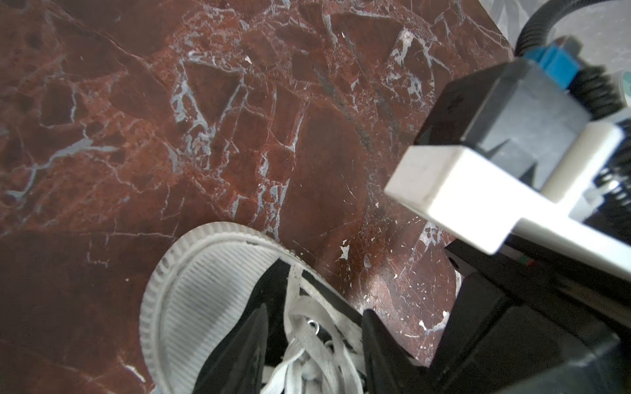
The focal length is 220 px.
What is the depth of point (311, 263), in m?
0.173
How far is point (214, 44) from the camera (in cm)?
17.1
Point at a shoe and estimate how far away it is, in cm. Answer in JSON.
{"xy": [246, 324], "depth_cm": 8.3}
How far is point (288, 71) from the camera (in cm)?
19.1
